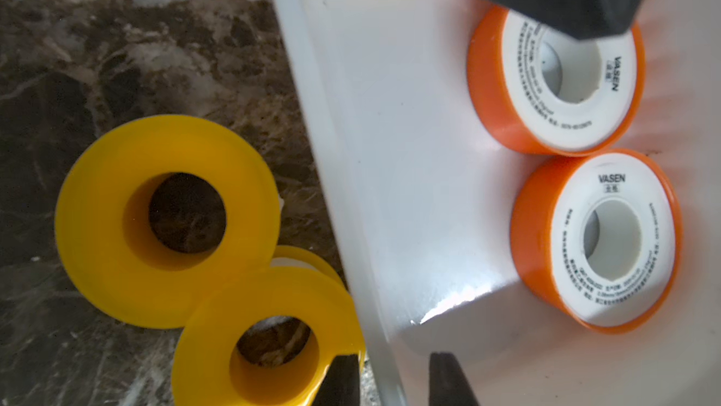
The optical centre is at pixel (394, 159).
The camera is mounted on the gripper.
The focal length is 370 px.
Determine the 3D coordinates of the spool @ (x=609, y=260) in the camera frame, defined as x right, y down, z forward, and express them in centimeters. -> (9.6, 4.0, 16.3)
